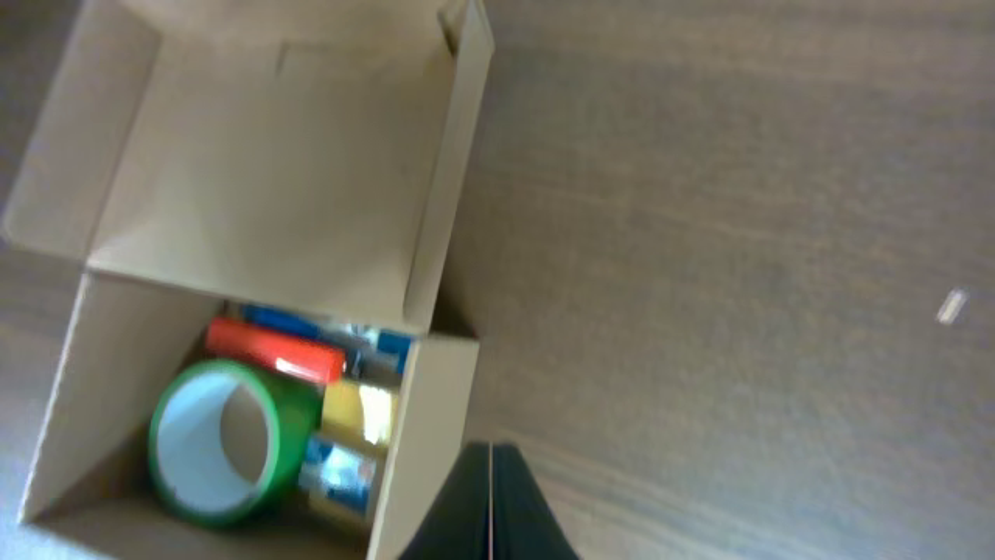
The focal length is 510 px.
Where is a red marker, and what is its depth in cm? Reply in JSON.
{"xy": [296, 357], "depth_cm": 29.3}
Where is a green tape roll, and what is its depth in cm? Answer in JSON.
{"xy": [205, 490], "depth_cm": 30.5}
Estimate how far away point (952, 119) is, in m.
0.26
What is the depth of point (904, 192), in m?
0.27
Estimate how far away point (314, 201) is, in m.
0.23
